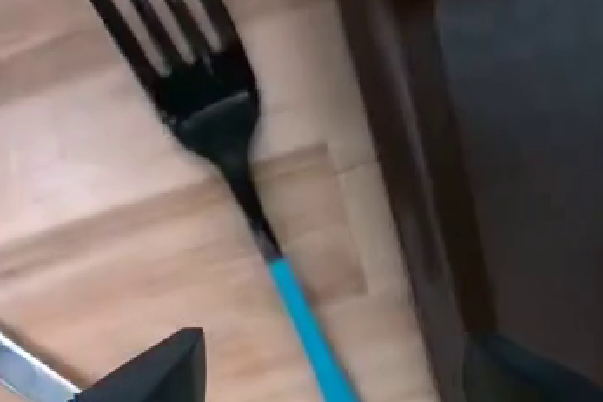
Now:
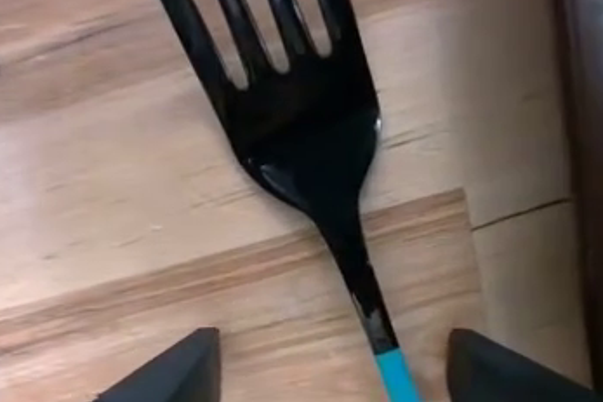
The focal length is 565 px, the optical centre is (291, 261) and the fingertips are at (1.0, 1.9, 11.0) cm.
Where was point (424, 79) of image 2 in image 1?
[290, 66]
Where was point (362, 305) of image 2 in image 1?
[258, 233]
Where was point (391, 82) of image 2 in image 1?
[267, 69]
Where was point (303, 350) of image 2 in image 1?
[222, 268]
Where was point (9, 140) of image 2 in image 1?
[7, 114]
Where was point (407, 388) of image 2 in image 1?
[298, 297]
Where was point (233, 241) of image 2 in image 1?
[167, 185]
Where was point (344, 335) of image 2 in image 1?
[251, 255]
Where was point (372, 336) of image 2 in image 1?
[267, 256]
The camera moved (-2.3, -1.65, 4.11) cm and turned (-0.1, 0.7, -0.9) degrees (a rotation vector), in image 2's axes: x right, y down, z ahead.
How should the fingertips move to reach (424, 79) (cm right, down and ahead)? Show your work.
Same point in image 1: (290, 66)
Lens distortion: small
Corrected for the turn = (290, 66) rotated by (0.1, -0.7, 0.9) degrees = (286, 65)
Parallax in x = 286 − 424 = -138 px
Pixels from centre = 286 − 291 = -5 px
Depth = (focal length × move right − pixels from centre × move ahead) ÷ parallax = (565 × (-2.3) − (-5) × 4.11) ÷ (-138) = (-1299.5 − (-20.55)) ÷ (-138) = -1278.95 ÷ (-138) = 9.3 cm
Right of the camera = (x − centre x) × depth ÷ focal length = (424 − 291) × 9.3 ÷ 565 = 2.2 cm
Down from the camera = (y − centre y) × depth ÷ focal length = (79 − 261) × 9.3 ÷ 565 = -3.0 cm
Offset = (right, down, depth) − fingertips = (2.2, -3.0, 9.3) − (1.0, 1.9, 11.0) = (1.2, -4.9, -1.7) cm
Would closing now pinch that exact spot? no
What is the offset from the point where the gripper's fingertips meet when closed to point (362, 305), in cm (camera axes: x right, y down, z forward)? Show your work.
Same point in image 1: (258, 233)
Lens distortion: small
Corrected for the turn = (258, 233) rotated by (0.1, -0.7, 0.9) degrees = (252, 231)
Parallax in x = 252 − 362 = -110 px
Pixels from centre = 252 − 291 = -39 px
Depth = (focal length × move right − pixels from centre × move ahead) ÷ parallax = (565 × (-2.3) − (-39) × 4.11) ÷ (-110) = (-1299.5 − (-160.29)) ÷ (-110) = -1139.21 ÷ (-110) = 10.4 cm
Right of the camera = (x − centre x) × depth ÷ focal length = (362 − 291) × 10.4 ÷ 565 = 1.3 cm
Down from the camera = (y − centre y) × depth ÷ focal length = (305 − 261) × 10.4 ÷ 565 = 0.8 cm
Offset = (right, down, depth) − fingertips = (1.3, 0.8, 10.4) − (1.0, 1.9, 11.0) = (0.3, -1.1, -0.6) cm
Would closing now pinch that exact spot? maybe
